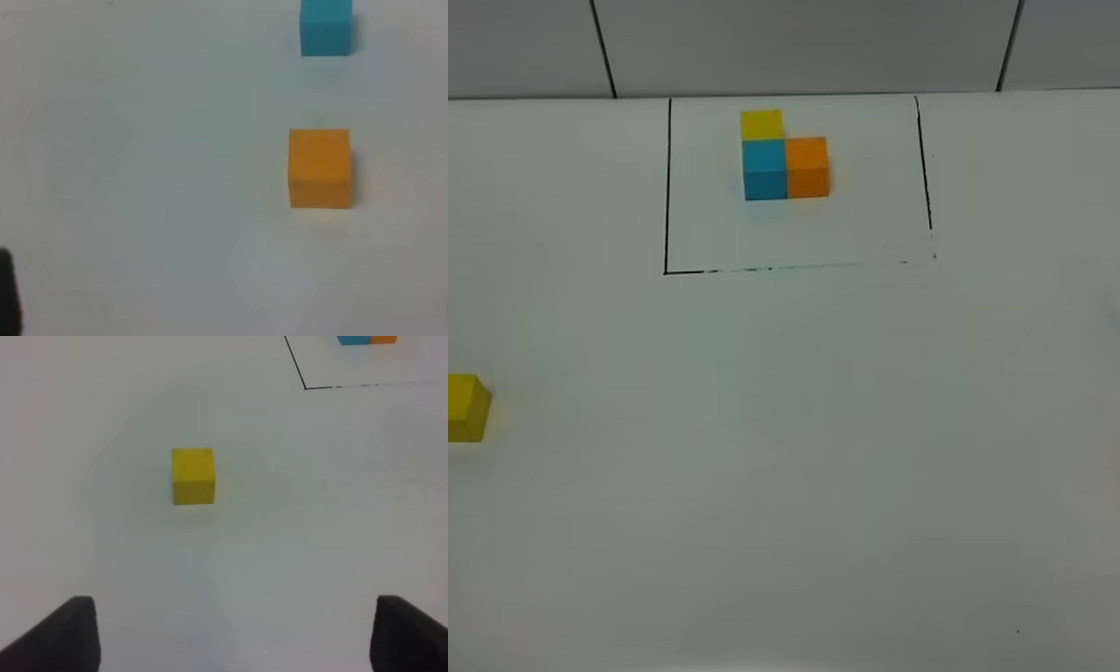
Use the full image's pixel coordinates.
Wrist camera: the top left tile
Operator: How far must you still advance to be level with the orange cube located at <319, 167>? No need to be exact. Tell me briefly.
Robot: Approx. 9 inches.
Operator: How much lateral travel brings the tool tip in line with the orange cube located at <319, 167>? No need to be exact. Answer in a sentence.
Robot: That's 3 inches to the right.
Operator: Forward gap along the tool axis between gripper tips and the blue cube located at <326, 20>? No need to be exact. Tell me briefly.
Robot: Roughly 13 inches.
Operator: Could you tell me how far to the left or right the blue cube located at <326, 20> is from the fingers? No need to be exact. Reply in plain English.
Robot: Roughly 4 inches to the right for the blue cube located at <326, 20>.
